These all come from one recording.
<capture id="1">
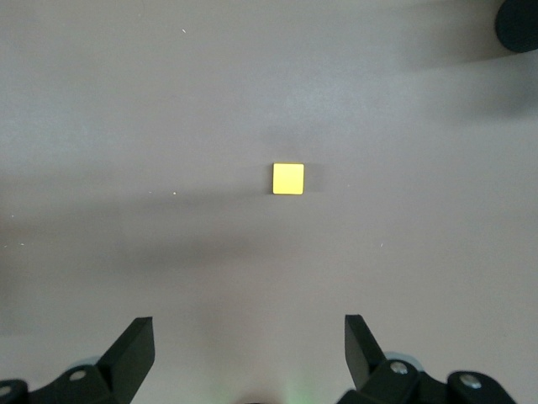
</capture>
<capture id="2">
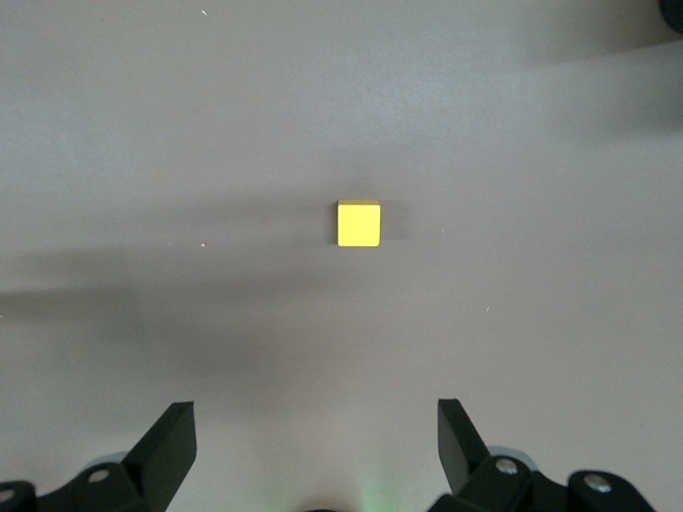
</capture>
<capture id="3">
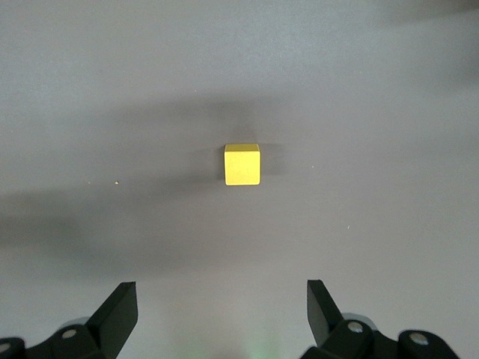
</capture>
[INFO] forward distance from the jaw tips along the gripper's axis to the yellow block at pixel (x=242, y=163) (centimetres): 25
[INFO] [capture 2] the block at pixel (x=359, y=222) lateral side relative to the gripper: right
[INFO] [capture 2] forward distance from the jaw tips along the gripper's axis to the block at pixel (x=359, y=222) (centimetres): 33
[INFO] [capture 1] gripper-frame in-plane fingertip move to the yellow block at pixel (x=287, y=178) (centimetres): 4 to the right and 6 up
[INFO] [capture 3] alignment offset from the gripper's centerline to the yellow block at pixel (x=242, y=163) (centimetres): 2 to the right and 6 up
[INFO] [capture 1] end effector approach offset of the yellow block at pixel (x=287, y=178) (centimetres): 38
